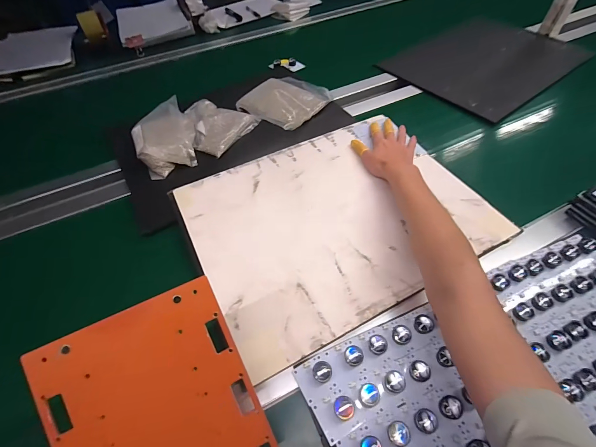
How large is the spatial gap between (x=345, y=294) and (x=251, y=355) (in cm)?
15.2

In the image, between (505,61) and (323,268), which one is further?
(505,61)

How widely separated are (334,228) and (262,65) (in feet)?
2.586

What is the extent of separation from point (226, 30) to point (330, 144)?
2.276ft

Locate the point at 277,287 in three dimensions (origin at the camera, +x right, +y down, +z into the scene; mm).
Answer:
(-29, 94, 443)

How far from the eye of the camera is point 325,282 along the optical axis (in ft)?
1.461

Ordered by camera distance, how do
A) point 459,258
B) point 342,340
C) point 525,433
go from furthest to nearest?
point 342,340
point 459,258
point 525,433

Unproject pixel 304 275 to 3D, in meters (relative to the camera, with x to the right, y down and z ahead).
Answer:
(0.009, 0.078, 0.451)

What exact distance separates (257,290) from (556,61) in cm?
99.8

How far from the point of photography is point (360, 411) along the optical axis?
34.7 cm

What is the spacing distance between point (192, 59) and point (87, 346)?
3.075ft

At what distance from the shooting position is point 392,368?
37.2 cm

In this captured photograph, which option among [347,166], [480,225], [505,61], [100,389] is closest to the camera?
[100,389]

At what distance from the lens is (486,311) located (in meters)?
0.296

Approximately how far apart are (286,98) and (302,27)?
20.89 inches

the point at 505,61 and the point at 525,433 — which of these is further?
the point at 505,61

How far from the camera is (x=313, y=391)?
1.187ft

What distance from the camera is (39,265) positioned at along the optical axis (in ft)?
2.313

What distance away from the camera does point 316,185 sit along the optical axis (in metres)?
0.552

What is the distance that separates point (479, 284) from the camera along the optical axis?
0.312 meters

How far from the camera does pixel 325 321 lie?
413 millimetres

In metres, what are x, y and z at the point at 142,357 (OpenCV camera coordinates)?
(-0.139, 0.119, 0.268)

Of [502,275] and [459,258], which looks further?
[502,275]
